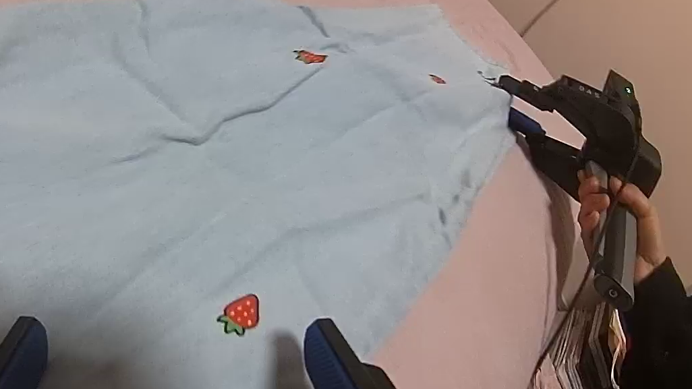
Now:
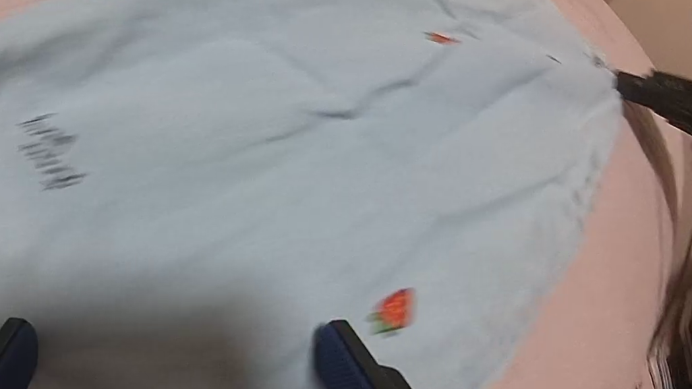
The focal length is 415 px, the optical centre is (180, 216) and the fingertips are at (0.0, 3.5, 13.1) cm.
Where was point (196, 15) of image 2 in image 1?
[64, 42]
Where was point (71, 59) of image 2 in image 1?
out of view
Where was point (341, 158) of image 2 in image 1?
[188, 178]
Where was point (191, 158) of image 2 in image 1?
[48, 176]
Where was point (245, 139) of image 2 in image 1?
[98, 159]
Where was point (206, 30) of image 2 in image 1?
[73, 55]
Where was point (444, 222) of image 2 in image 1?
[295, 234]
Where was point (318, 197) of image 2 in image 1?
[164, 212]
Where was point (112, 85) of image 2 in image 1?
out of view
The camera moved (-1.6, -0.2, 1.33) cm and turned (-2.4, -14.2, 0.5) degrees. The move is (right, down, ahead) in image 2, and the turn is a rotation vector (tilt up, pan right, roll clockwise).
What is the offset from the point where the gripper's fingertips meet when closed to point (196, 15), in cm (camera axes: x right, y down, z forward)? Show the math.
In image 1: (64, 42)
Lens distortion: too large to triangulate
Estimated depth ≈ 16.2 cm
Right of the camera ≈ 0.7 cm
Down from the camera ≈ -8.5 cm
Offset = (right, down, depth) − fingertips = (0.7, -8.5, 16.2) − (0.0, 3.5, 13.1) = (0.7, -12.0, 3.1) cm
Between the fingers? no
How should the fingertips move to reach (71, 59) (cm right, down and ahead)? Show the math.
In image 1: out of view, so can't triangulate
Estimated depth ≈ 14.4 cm
Right of the camera ≈ -4.1 cm
Down from the camera ≈ -5.9 cm
Offset = (right, down, depth) − fingertips = (-4.1, -5.9, 14.4) − (0.0, 3.5, 13.1) = (-4.1, -9.4, 1.3) cm
Between the fingers? no
